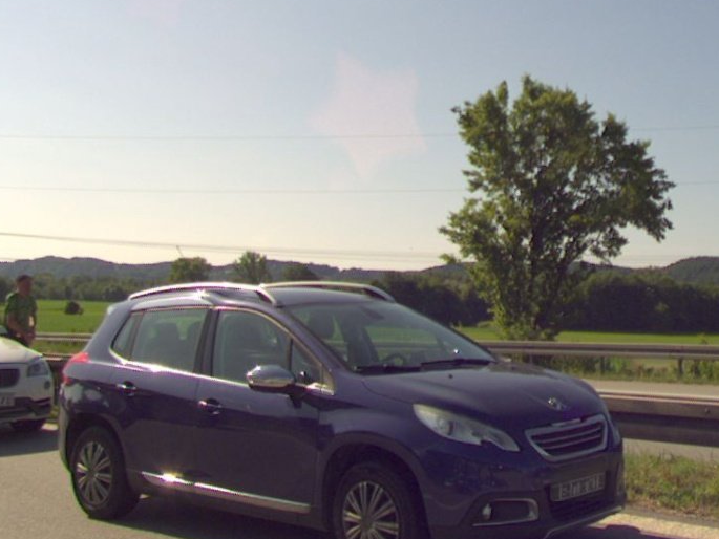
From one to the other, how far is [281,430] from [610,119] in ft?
86.2

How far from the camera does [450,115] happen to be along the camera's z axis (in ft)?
104

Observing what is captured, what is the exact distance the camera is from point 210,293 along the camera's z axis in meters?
6.82

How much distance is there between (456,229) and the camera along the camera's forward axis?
29493 mm

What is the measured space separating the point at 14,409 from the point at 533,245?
70.0ft

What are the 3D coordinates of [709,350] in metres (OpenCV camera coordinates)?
(7.25, 1.62, 21.08)

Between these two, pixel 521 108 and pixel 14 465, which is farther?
pixel 521 108

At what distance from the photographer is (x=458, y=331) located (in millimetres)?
6839

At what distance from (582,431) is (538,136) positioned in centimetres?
2438

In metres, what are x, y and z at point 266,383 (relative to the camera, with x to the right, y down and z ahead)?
(-0.49, 0.60, 5.74)

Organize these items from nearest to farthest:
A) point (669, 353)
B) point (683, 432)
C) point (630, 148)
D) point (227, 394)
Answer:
point (227, 394), point (683, 432), point (669, 353), point (630, 148)

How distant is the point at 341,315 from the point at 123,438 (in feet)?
5.34

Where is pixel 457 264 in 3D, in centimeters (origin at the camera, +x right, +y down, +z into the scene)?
(295, -13, 3102)

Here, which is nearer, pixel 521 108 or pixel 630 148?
pixel 630 148

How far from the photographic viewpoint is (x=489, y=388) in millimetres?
5478

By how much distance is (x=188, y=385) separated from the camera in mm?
6511

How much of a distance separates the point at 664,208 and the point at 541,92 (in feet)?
16.6

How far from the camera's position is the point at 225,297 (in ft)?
21.5

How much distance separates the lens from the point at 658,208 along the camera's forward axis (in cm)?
3071

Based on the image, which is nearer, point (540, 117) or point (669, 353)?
point (669, 353)

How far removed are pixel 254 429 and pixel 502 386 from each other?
146 centimetres

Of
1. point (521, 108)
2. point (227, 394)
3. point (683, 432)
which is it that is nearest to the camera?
point (227, 394)

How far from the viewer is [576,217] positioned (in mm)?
27714
